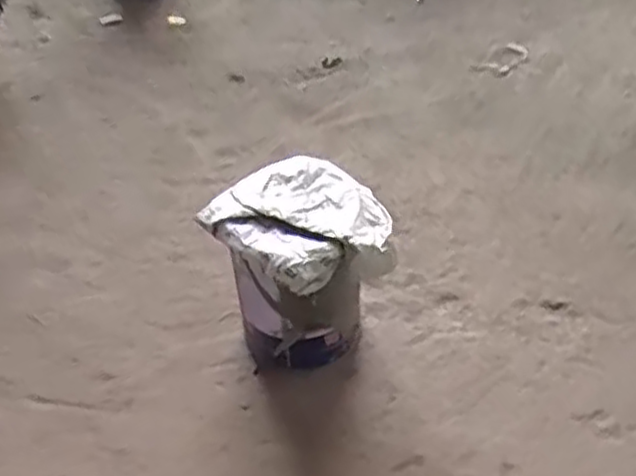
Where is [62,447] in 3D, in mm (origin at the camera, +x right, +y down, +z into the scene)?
(-476, 391, 1384)

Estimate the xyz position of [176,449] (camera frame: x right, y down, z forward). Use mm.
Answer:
(-259, 388, 1366)

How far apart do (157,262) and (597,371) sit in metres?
0.984

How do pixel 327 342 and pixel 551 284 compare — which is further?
pixel 551 284

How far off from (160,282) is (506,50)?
160.3cm

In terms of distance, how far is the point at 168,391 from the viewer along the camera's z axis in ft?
4.883

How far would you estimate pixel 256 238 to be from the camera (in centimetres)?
139.4

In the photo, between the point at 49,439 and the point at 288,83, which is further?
the point at 288,83

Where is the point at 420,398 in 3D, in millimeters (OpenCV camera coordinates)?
(202, 317, 1489)

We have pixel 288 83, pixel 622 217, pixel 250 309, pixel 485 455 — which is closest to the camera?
pixel 485 455

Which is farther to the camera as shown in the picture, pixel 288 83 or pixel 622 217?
pixel 288 83

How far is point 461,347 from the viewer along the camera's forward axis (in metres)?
1.576

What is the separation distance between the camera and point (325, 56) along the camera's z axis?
107.50 inches

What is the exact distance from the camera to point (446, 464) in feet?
4.464

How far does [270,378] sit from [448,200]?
732mm

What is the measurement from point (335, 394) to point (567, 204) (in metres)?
0.857

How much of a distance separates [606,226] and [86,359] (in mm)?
1260

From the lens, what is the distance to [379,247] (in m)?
1.358

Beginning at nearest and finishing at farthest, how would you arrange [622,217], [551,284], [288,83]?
[551,284], [622,217], [288,83]

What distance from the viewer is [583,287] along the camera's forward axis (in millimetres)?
1706

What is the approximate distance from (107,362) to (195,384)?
0.644ft

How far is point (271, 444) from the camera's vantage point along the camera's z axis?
4.620ft

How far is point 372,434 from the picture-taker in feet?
4.604
